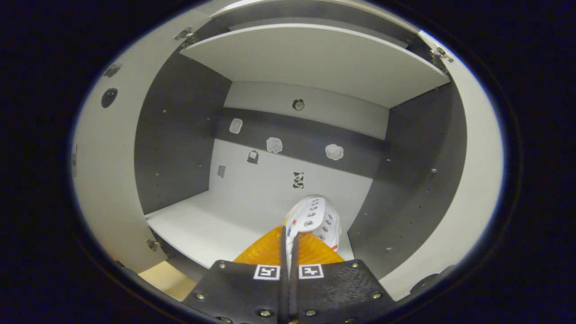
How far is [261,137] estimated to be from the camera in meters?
0.39

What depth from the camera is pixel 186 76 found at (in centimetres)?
20.3

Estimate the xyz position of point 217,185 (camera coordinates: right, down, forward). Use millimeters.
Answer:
(-247, 77, 448)

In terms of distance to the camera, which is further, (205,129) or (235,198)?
(235,198)

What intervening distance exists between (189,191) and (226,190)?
12.8 cm

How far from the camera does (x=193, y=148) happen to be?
1.106 feet

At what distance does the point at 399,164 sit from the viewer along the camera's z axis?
8.95 inches

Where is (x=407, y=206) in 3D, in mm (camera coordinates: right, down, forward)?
(190, 75, 163)

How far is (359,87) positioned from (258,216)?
0.49 meters

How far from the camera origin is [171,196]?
28.4 cm

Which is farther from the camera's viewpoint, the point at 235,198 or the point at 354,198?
the point at 235,198

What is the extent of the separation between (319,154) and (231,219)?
0.32 m

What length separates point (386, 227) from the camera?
19.9 cm

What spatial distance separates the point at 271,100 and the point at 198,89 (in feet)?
0.69

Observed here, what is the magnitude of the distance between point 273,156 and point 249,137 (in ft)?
0.31

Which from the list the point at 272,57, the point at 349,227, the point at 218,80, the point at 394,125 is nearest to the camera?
the point at 272,57

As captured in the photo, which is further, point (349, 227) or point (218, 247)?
point (349, 227)

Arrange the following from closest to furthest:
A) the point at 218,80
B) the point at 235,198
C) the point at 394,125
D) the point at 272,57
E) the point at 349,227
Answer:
1. the point at 272,57
2. the point at 394,125
3. the point at 218,80
4. the point at 349,227
5. the point at 235,198

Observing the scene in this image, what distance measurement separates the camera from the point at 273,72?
0.956 ft

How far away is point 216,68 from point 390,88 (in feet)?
1.45

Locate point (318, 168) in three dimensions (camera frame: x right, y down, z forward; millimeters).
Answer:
(80, 8, 376)

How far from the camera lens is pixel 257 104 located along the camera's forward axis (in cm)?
37.5

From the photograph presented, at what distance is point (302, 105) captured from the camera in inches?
13.94
